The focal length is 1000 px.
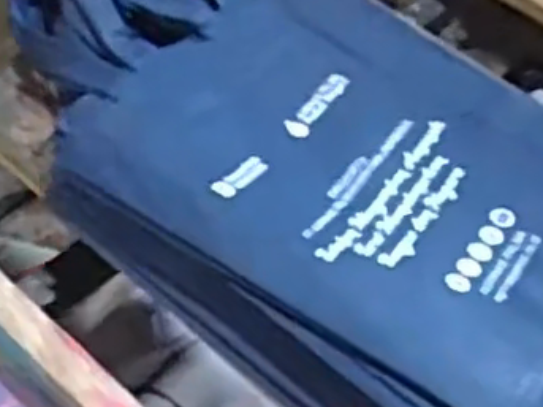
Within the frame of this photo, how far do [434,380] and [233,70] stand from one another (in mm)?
325

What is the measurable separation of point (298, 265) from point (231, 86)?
0.647 feet

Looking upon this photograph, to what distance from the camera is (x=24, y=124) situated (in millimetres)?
838

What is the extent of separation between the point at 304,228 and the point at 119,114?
7.05 inches

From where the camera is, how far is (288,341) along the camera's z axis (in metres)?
0.705

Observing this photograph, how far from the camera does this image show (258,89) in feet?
2.785

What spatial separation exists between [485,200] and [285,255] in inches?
6.99

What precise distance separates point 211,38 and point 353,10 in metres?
0.144

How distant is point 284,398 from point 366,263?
115 mm

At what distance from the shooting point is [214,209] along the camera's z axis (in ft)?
2.449

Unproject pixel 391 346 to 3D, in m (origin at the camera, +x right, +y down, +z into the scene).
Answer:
(0.084, 0.101, 0.706)

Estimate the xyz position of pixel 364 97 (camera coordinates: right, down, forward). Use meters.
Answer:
(0.079, -0.090, 0.855)

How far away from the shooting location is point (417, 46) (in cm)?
91.4

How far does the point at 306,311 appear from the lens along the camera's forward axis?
70.1 centimetres

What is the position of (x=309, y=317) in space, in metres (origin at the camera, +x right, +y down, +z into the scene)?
(0.026, 0.080, 0.699)

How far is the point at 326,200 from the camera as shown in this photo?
78.0 centimetres

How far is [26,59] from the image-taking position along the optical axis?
0.863 meters

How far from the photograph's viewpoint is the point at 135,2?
870mm
